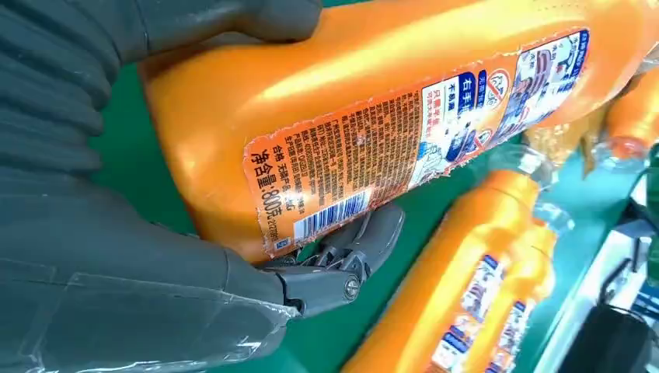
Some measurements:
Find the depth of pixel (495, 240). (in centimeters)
roughly 29.1 cm

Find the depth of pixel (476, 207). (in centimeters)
roughly 30.1 cm

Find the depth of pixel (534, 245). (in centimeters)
roughly 36.4 cm

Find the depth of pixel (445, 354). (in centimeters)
roughly 27.2 cm

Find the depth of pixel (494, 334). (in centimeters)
roughly 33.7 cm

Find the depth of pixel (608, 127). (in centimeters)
roughly 50.2 cm

